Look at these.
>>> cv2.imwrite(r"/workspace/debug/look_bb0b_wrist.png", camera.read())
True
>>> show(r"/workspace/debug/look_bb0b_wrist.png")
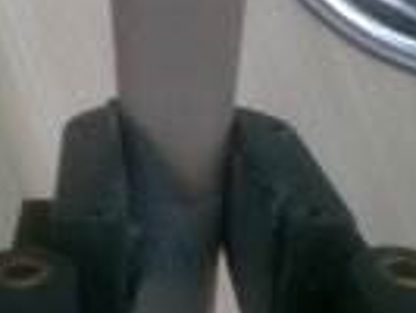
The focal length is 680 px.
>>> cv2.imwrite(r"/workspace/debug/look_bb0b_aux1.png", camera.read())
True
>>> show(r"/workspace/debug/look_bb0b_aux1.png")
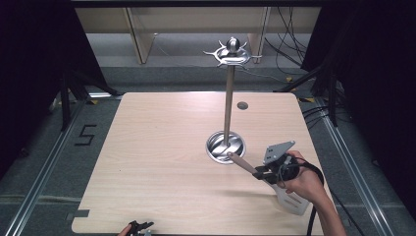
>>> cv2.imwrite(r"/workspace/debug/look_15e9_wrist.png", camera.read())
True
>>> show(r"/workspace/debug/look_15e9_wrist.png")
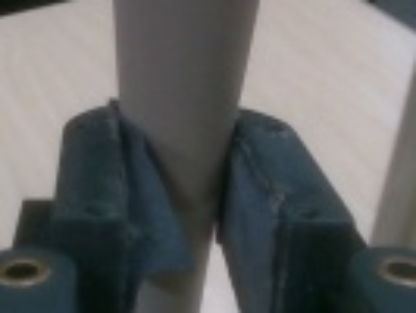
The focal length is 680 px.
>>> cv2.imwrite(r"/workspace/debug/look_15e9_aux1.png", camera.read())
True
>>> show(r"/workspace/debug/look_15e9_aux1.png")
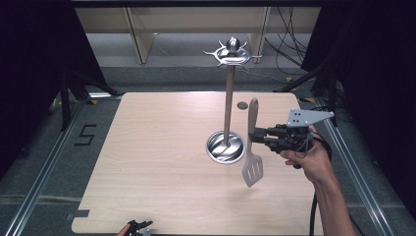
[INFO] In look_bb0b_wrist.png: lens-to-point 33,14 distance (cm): 20
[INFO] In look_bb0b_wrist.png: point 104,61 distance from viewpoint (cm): 20
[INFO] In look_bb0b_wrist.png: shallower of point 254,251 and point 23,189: point 254,251
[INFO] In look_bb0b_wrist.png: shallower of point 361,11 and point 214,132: point 214,132
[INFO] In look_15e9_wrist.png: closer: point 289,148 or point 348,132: point 289,148
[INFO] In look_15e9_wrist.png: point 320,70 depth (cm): 58
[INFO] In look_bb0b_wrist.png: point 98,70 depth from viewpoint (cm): 20
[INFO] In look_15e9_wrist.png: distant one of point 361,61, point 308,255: point 361,61
